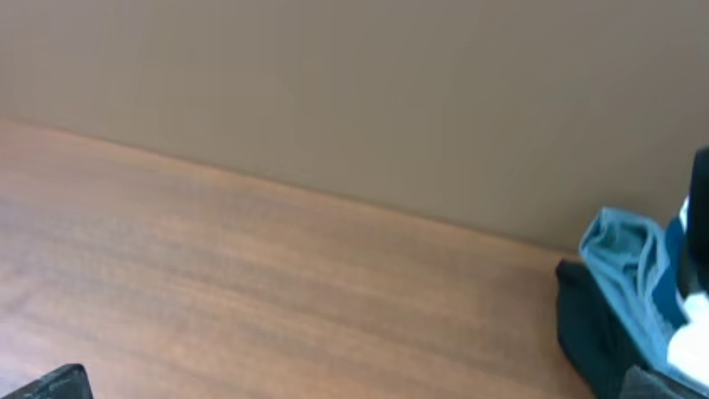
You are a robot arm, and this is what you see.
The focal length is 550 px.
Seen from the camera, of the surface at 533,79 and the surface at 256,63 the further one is the surface at 256,63.
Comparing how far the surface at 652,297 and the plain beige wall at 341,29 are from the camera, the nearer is the surface at 652,297.
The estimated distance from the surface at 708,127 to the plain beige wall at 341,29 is 38 cm.
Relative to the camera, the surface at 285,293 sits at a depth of 48 cm.
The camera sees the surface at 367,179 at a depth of 65 cm.
